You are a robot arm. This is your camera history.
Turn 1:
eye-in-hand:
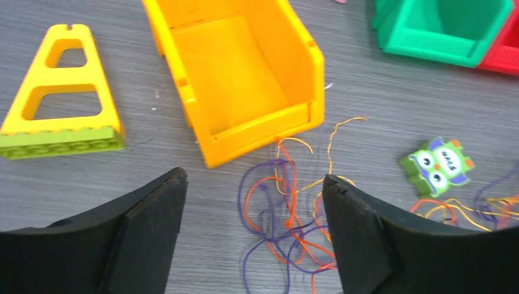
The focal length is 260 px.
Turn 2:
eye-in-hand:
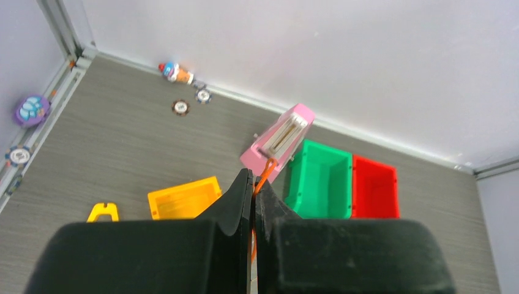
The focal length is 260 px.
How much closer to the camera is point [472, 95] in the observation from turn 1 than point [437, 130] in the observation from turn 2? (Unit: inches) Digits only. 13.8
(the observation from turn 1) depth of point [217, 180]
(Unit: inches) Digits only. 10.0
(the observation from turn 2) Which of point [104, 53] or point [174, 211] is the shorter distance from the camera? point [174, 211]
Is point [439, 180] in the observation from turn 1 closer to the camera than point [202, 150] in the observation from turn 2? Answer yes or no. Yes
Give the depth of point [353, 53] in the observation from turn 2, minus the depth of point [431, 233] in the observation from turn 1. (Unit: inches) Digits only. 17.8
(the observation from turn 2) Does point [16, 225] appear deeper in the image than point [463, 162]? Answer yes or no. No
